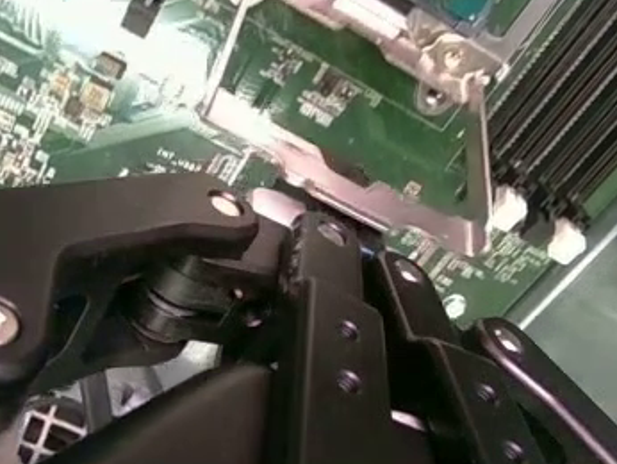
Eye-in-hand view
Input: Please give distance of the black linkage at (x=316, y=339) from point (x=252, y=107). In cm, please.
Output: The distance is about 11.1 cm.
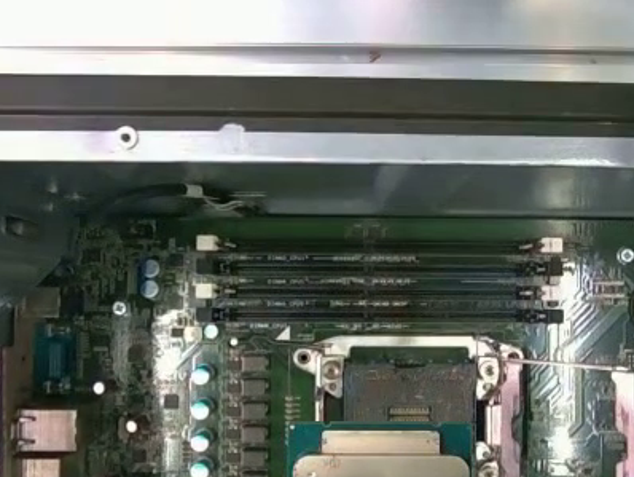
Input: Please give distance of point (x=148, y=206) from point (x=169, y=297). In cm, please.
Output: The distance is about 4.3 cm.
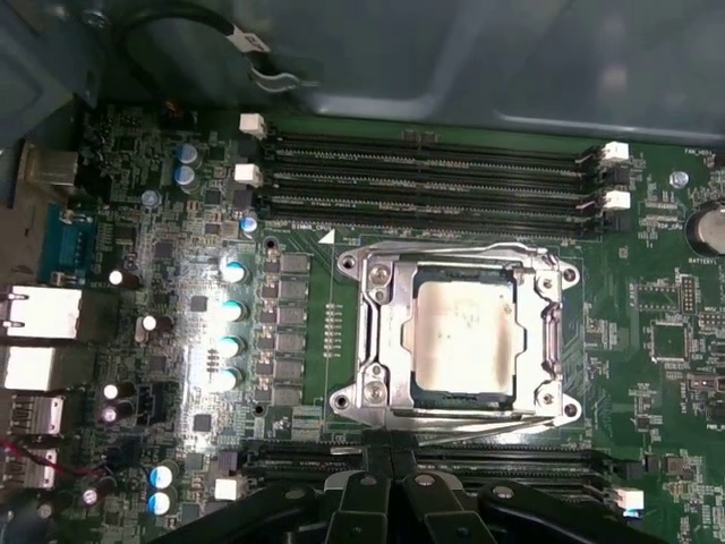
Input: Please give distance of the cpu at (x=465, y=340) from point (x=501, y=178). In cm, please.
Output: The distance is about 7.2 cm.
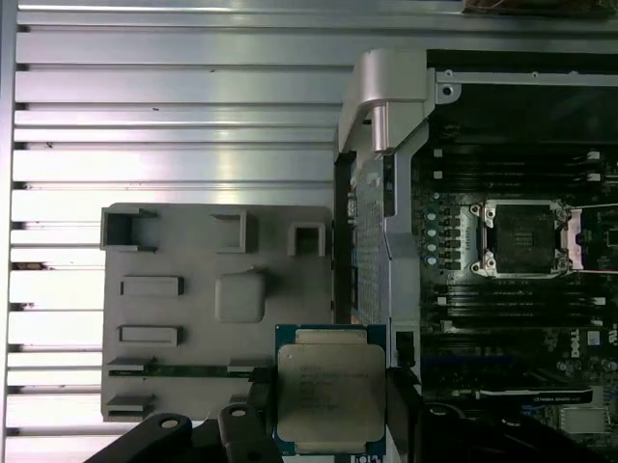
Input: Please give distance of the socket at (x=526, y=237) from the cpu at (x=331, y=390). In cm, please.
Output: The distance is about 30.2 cm.
